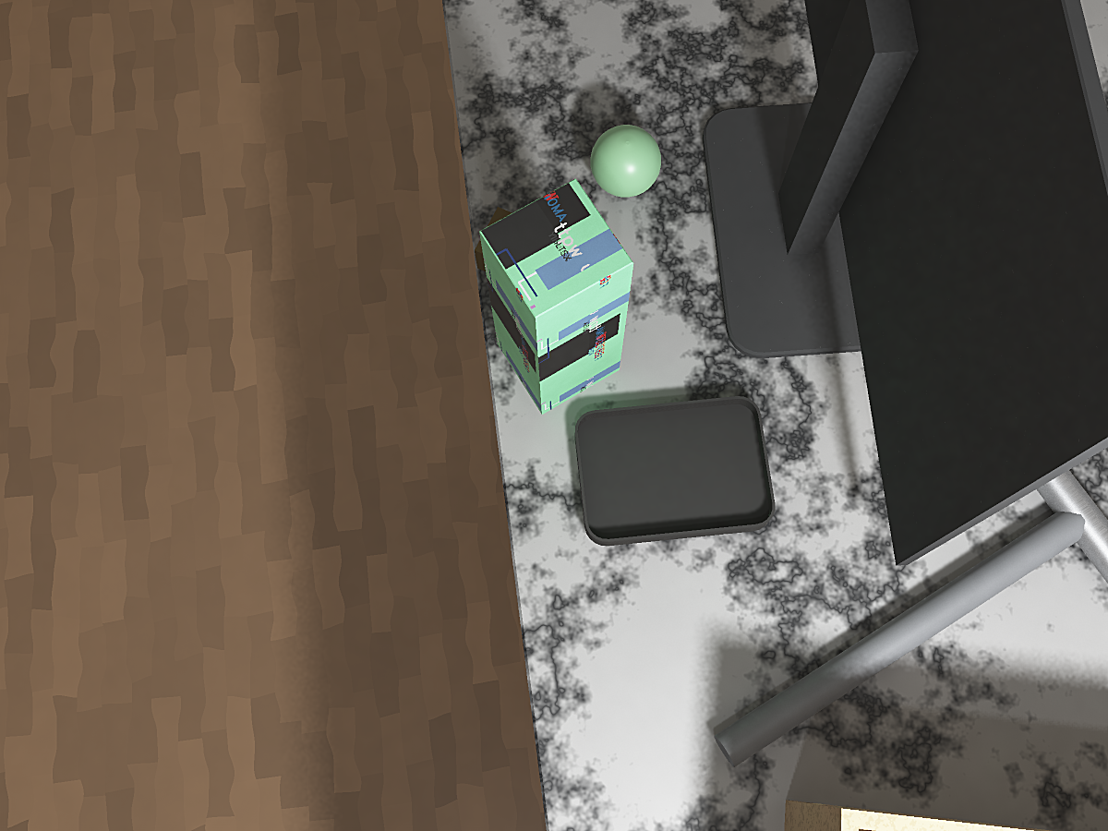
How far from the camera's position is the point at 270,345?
68.94 inches

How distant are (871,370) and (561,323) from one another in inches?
8.99

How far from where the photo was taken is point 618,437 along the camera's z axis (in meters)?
0.875

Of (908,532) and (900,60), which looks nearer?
(900,60)

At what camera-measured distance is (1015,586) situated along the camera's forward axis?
84.2 cm

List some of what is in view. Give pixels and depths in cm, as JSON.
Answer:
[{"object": "box", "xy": [558, 294], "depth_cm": 69.7}, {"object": "monitor", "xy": [933, 242], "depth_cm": 65.5}]

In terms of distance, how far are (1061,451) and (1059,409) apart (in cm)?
1.9

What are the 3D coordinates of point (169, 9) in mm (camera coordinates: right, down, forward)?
(-649, -685, 1931)

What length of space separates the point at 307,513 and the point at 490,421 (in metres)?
0.300

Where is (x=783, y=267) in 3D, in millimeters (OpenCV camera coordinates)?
(182, -118, 908)

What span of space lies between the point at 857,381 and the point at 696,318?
0.134m

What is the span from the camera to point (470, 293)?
69.82 inches

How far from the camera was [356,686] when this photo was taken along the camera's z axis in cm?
160.0

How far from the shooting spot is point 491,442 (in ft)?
5.585

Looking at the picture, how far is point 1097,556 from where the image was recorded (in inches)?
32.61

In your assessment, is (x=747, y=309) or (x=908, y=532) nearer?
(x=908, y=532)

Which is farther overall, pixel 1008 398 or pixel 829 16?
pixel 829 16

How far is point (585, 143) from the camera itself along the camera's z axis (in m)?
0.953
